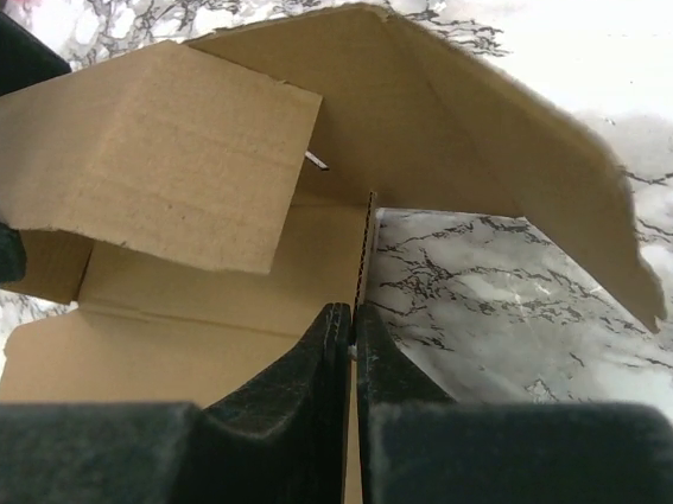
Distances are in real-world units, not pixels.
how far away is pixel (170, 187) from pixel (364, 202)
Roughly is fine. ~8 centimeters
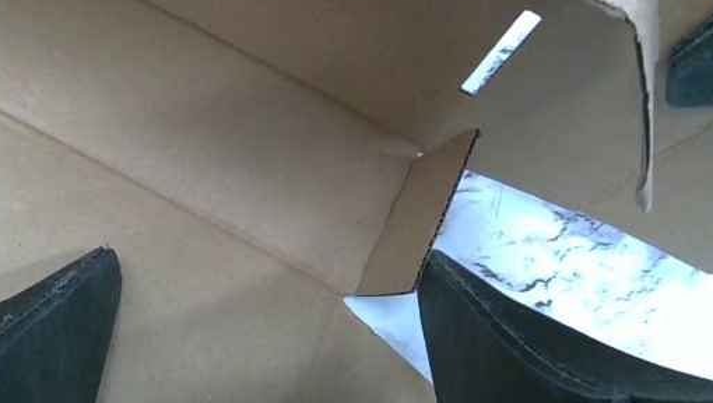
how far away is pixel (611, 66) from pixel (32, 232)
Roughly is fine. ~14 centimeters
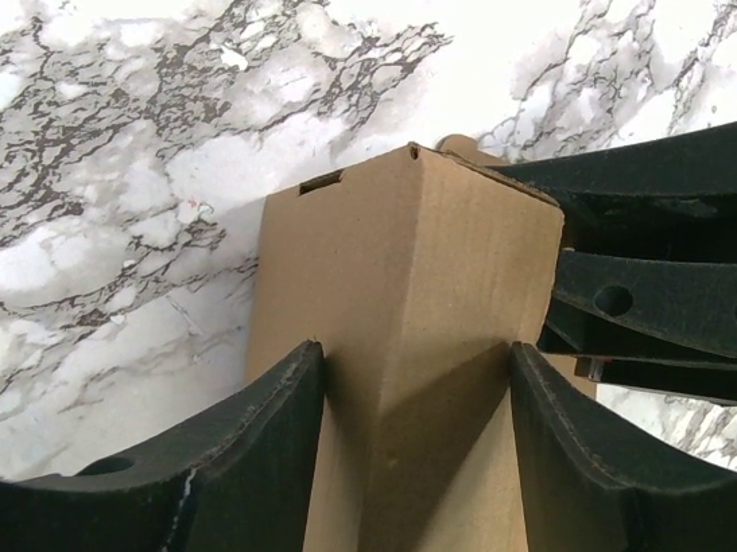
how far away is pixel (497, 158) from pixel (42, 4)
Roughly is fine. ~17 centimeters
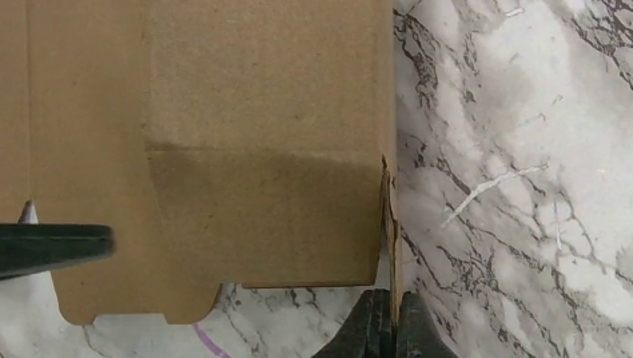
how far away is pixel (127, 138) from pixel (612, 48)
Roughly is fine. ~18 centimeters
